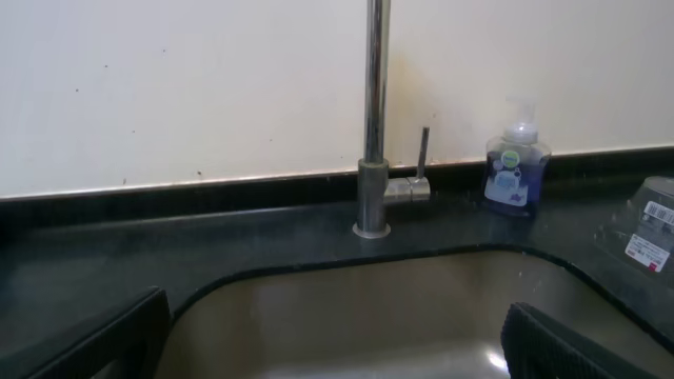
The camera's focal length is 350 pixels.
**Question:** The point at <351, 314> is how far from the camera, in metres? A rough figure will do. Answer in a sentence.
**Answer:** Along the camera's viewing axis, the point at <351, 314> is 0.40 metres out.

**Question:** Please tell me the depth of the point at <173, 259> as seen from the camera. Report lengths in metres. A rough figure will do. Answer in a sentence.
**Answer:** The point at <173, 259> is at a depth of 0.40 metres.

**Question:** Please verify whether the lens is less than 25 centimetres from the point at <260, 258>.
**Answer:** No

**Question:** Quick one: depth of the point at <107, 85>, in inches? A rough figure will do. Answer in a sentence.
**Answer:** From where the picture was taken, the point at <107, 85> is about 16 inches away.

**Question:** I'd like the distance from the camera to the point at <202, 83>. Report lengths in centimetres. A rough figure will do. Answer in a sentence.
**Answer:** The distance from the camera to the point at <202, 83> is 43 centimetres.

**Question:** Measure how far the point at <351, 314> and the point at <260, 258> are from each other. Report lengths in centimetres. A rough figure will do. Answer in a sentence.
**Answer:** The point at <351, 314> and the point at <260, 258> sit about 12 centimetres from each other.

